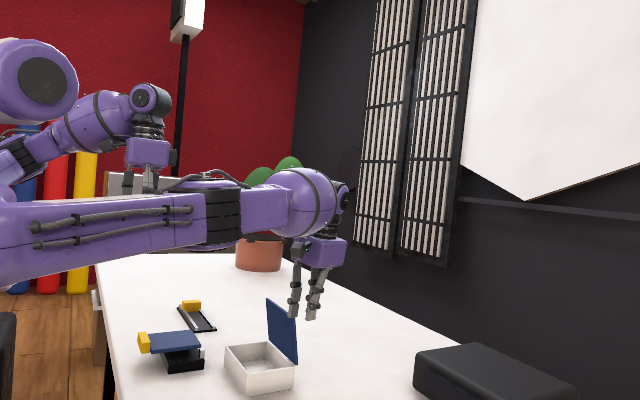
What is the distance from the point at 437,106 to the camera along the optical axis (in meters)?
2.749

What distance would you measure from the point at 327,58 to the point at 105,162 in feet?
8.057

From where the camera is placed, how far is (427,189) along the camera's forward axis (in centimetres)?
277.9

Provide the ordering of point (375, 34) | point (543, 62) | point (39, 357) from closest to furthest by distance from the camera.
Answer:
point (543, 62)
point (39, 357)
point (375, 34)

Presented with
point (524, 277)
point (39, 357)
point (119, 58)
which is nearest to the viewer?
point (524, 277)

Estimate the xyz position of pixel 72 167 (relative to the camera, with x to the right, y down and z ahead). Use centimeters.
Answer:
(-231.0, -30.3, 391.1)

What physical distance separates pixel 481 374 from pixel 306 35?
462.8 centimetres

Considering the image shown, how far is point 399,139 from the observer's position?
3090 mm

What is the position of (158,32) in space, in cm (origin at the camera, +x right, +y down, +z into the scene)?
(-161.1, -167.1, 418.0)

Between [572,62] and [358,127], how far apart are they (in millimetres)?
1999

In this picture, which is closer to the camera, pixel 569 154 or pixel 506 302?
pixel 569 154

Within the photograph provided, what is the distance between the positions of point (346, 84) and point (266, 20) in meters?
1.415

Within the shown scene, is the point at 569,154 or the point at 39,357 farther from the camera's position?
the point at 39,357

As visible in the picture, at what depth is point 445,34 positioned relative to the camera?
2728 millimetres

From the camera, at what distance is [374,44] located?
11.117 feet

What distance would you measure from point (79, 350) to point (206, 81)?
2.871m

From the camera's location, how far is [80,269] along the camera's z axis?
368.1 cm

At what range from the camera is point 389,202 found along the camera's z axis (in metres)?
3.119

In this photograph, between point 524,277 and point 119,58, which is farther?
point 119,58

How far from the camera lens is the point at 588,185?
6.877 ft

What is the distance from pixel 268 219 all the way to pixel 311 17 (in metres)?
4.670

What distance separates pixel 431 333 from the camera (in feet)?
4.453

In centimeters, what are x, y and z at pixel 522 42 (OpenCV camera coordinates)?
(110.9, -86.3, 229.5)
